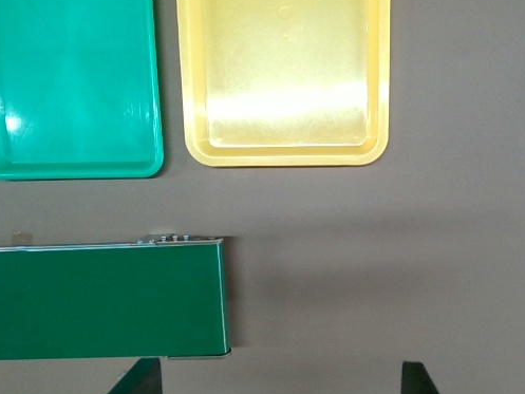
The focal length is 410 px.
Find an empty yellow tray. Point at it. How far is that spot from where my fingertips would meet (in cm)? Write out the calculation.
Where the fingertips would meet: pixel (285, 371), depth ~ 16.4 cm
Empty yellow tray: pixel (283, 74), depth ~ 54.1 cm
Forward = object depth - fingertip depth = 54.1 - 16.4 = 37.7 cm
Right of the fingertips ~ -2.7 cm
Down from the fingertips ~ -25.6 cm
Distance = sqrt(forward**2 + right**2 + down**2) = sqrt(37.7**2 + (-2.7)**2 + (-25.6)**2) = 45.7 cm
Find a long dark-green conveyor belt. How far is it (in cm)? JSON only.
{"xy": [97, 300], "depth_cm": 52.7}
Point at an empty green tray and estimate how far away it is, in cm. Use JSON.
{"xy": [67, 74], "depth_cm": 54.4}
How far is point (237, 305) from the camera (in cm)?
59.6
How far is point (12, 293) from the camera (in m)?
0.527
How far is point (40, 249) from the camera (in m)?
0.517
